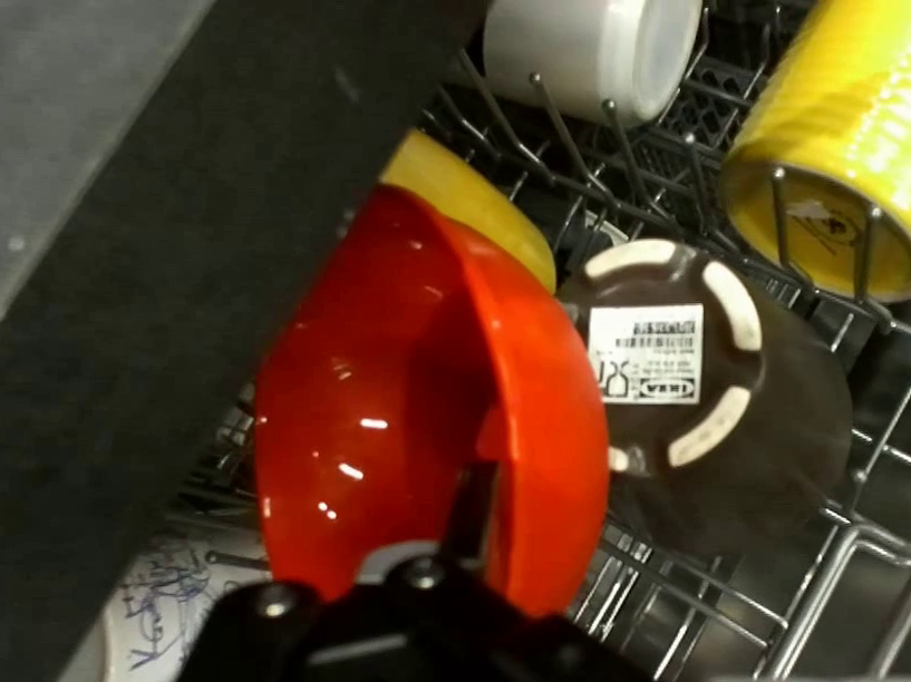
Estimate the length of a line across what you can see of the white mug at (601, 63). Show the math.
Physical size ≈ 8.2 cm
Opposite edges: (483, 63), (687, 63)
Size in pixels = 687 − 483 = 204 px
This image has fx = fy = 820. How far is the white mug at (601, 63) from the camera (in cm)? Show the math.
Distance = focal length × physical size ÷ size in pixels = 820 × 8.2 ÷ 204 = 33.0 cm
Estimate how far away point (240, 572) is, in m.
0.305
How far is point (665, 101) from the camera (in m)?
0.336
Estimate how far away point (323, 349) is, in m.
0.243
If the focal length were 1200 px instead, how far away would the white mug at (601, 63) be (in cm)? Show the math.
Distance = focal length × physical size ÷ size in pixels = 1200 × 8.2 ÷ 204 = 48.2 cm
